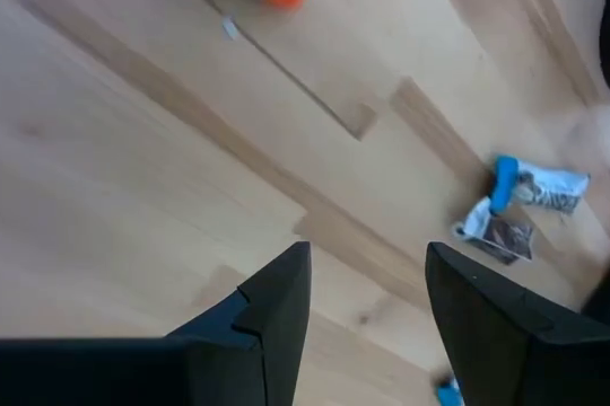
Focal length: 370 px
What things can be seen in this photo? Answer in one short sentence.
Two dark gripper fingers, a blue-and-white wrapper, part of another blue item and a bit of something orange are seen over a light wooden surface.

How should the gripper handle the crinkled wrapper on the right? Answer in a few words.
Pinch it gently.

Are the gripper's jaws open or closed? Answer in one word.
Open

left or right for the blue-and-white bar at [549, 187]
It's right for the blue-and-white bar at [549, 187].

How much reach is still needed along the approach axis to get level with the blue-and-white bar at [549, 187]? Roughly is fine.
0.13 metres in the pointing direction.

